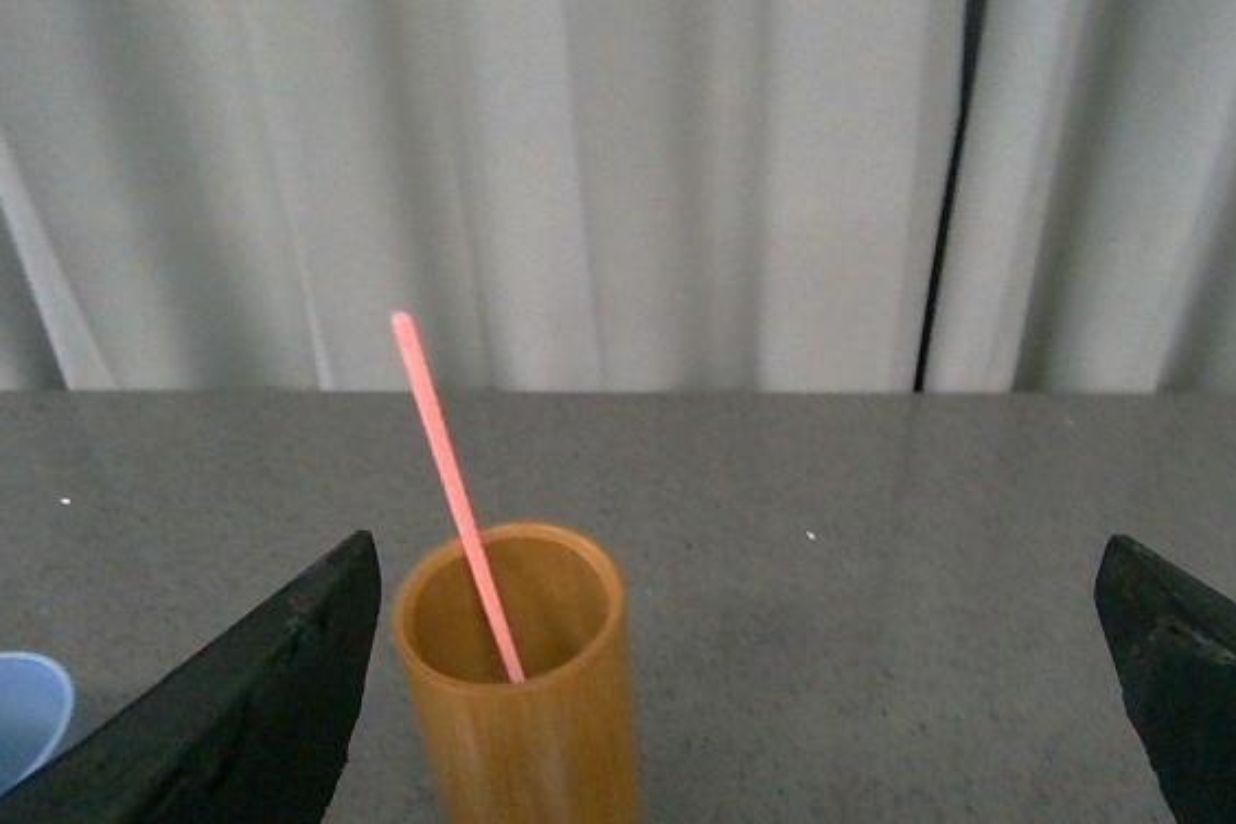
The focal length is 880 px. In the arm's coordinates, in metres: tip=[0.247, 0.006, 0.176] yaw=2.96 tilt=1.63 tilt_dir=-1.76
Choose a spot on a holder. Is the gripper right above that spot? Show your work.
Holder: at (522, 724)
Spot straight below the gripper: below the picture
Gap right in the picture ≈ -0.051 m
Gap up in the picture ≈ 0.106 m
Picture right, in the arm's axes = (cos(yaw), sin(yaw)) = (cos(2.96), sin(2.96)) = (-0.984, 0.181)
Picture up, in the arm's axes = (-sin(yaw), cos(yaw)) = (-0.181, -0.984)
Move = gap right × picture right + gap up × picture up = -0.051 × (-0.984, 0.181) + 0.106 × (-0.181, -0.984) = (0.031, -0.114) m
Goal = tip + move = (0.247, 0.006) + (0.031, -0.114) = (0.278, -0.108) m
Distance to move = √(0.031² + (-0.114)²) = 0.118 m
Lined up (within 0.02 m)? 0.118 ≥ 0.02, so no
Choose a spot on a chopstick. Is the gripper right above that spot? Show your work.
Chopstick: at (454, 494)
Spot straight below the gripper: below the picture
Gap right in the picture ≈ -0.080 m
Gap up in the picture ≈ 0.175 m
Picture right, in the arm's axes = (cos(yaw), sin(yaw)) = (cos(2.96), sin(2.96)) = (-0.984, 0.181)
Picture up, in the arm's axes = (-sin(yaw), cos(yaw)) = (-0.181, -0.984)
Move = gap right × picture right + gap up × picture up = -0.080 × (-0.984, 0.181) + 0.175 × (-0.181, -0.984) = (0.047, -0.187) m
Goal = tip + move = (0.247, 0.006) + (0.047, -0.187) = (0.294, -0.181) m
Distance to move = √(0.047² + (-0.187)²) = 0.193 m
Lined up (within 0.02 m)? 0.193 ≥ 0.02, so no
